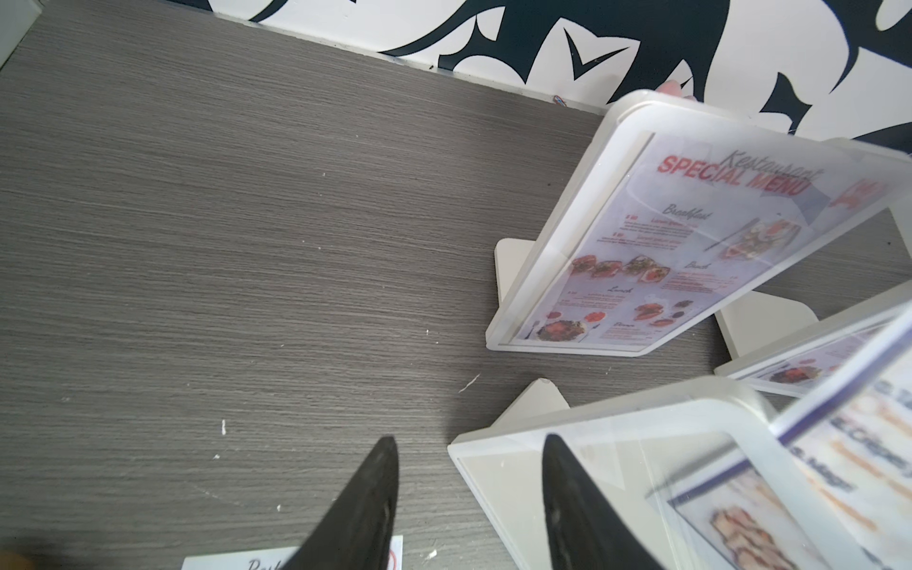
Aiming the tool tip at the SPECIAL MENU sheet at (710, 212) without moving forward requires 13 cm to the right and 4 cm up.
To grasp the white menu holder at (641, 438), the jaws have to slide right.
The approach-axis offset between the TCP and the SPECIAL MENU sheet at (710, 212) is 10 cm.
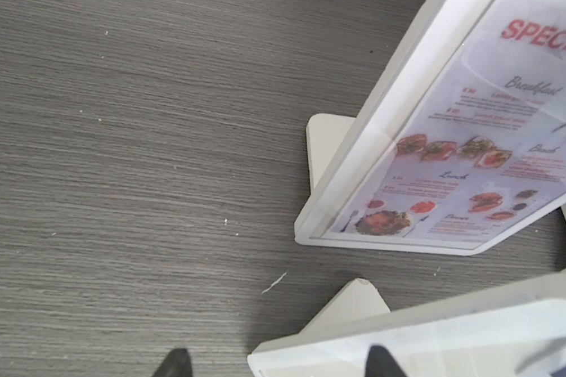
Aiming the tool tip at the SPECIAL MENU sheet at (560, 88) without moving forward requires 13 cm to the right and 4 cm up.
To grasp the white menu holder at (462, 343), the jaws have to slide right.
The approach-axis offset between the TCP and the SPECIAL MENU sheet at (560, 88) is 10 cm.
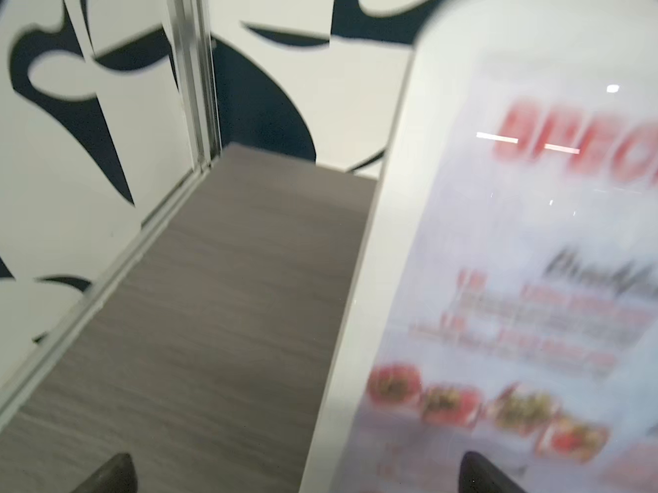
Aiming the tool tip at the white dim sum menu without moving forward requires 7 cm to the right and 3 cm up.
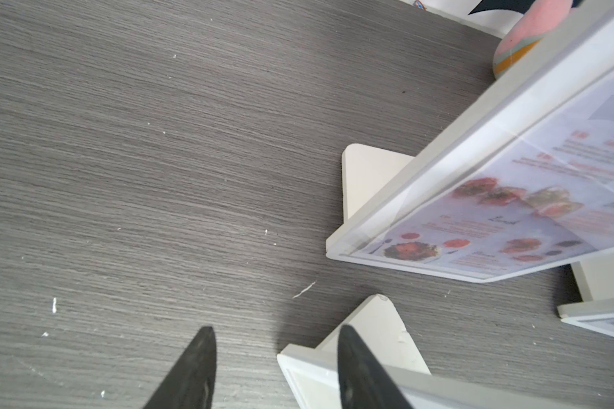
Aiming the tool tip at the pink plush toy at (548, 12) without moving forward requires 27 cm to the right and 12 cm up.
